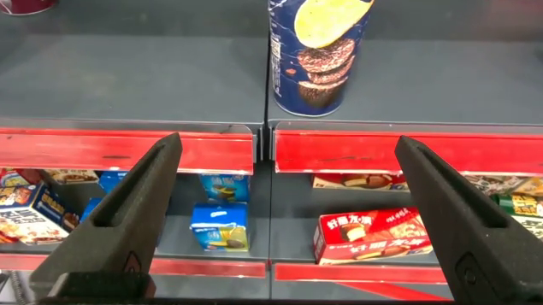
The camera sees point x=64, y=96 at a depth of 287 millimeters.
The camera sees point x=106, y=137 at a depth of 268 millimeters.
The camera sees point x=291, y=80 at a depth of 241 millimeters.
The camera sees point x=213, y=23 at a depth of 368 millimeters.
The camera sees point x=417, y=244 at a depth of 604 millimeters.
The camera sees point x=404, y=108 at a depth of 276 millimeters.
